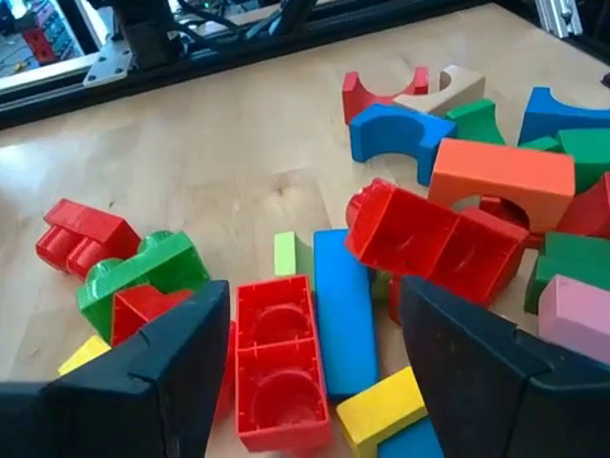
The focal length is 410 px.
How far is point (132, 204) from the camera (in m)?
0.303
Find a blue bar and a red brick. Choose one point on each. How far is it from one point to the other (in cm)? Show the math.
Blue bar: pixel (345, 325), depth ~ 17.0 cm
Red brick: pixel (276, 350), depth ~ 15.2 cm
Offset in the image plane ~ 2.9 cm
Depth offset = 17.0 - 15.2 = 1.8 cm
Total distance = sqrt(offset in the image plane**2 + depth offset**2) = sqrt(2.9**2 + 1.8**2) = 3.4 cm
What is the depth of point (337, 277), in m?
0.182
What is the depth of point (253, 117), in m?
0.357
